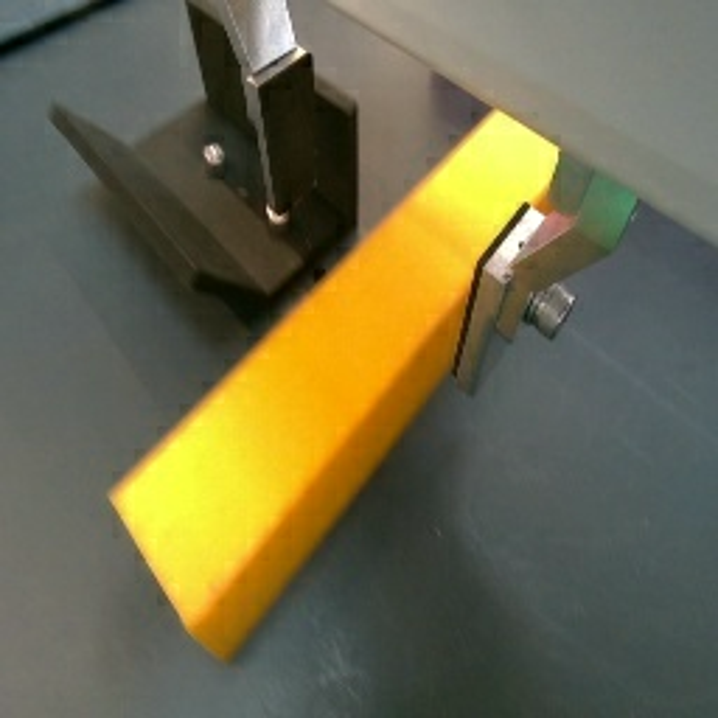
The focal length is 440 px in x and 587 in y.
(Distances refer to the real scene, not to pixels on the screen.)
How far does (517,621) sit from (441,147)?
184 mm

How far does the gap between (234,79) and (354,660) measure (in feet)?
0.684

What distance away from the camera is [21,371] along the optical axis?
0.182m

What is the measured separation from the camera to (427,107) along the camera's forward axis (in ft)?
0.855

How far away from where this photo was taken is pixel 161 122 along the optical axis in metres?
0.261

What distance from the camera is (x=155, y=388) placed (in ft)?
0.581

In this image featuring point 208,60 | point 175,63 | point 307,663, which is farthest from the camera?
point 175,63

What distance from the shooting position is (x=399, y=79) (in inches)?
10.82

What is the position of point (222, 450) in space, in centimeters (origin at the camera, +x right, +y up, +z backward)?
(-3.6, -1.9, -12.4)

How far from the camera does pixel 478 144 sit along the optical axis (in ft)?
0.603

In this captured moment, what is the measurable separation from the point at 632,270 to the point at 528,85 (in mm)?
180

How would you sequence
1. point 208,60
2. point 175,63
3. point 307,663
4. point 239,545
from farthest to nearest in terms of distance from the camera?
point 175,63 > point 208,60 > point 307,663 > point 239,545

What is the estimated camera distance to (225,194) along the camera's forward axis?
218mm

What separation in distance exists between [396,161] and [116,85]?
0.189 meters

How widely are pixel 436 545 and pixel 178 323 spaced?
12.8 centimetres

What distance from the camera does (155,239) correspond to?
16.4 centimetres

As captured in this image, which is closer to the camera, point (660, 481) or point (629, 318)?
point (660, 481)

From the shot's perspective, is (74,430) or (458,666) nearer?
(458,666)

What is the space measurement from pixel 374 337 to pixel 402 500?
0.152 feet

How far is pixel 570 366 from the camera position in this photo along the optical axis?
177 millimetres

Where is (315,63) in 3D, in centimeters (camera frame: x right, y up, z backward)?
(-2.3, 14.6, -28.6)

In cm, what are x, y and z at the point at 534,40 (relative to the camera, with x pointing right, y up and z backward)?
(2.2, 2.9, -5.2)

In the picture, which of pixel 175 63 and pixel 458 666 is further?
pixel 175 63
